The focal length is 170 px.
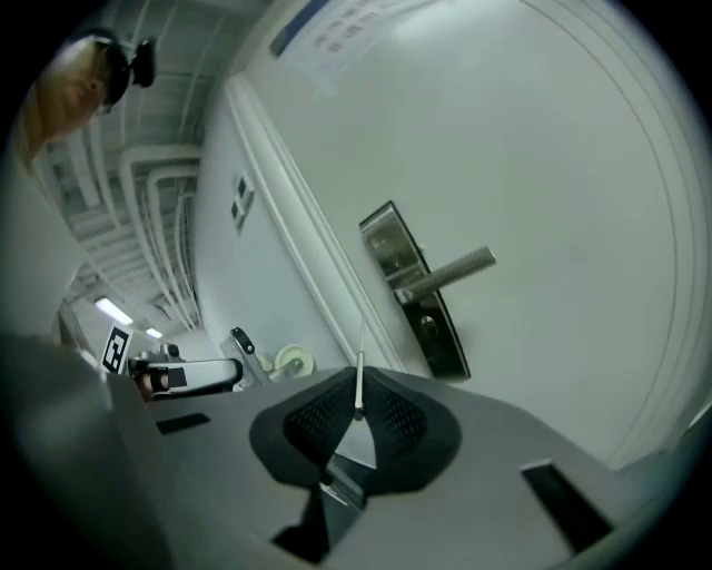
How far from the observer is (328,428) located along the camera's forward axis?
0.229ft

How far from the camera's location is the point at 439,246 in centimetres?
22.4

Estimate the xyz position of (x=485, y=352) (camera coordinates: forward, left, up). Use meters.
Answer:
(0.226, -0.210, -0.112)

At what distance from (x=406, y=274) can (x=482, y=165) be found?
186 mm

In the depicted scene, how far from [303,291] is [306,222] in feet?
0.59

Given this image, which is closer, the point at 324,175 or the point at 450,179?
the point at 450,179

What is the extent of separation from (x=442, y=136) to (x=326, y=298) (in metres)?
0.35

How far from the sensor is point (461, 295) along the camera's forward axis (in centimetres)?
22.7

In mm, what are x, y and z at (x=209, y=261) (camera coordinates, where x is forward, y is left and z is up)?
(1023, 1123, 178)

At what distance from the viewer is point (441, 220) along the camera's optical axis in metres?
0.21

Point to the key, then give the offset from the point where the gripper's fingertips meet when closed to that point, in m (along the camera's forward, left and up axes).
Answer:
(359, 377), offset (-0.003, -0.008, -0.010)

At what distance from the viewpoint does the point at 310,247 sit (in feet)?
1.11

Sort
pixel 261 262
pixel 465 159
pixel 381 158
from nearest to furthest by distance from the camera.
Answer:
pixel 465 159 < pixel 381 158 < pixel 261 262

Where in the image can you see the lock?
(428, 326)

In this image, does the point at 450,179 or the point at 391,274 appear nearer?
the point at 450,179

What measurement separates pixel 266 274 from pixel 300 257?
24.6 cm

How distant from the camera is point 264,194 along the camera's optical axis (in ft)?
1.16

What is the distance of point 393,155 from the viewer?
0.21 m

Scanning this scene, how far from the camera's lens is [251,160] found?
34.6 centimetres
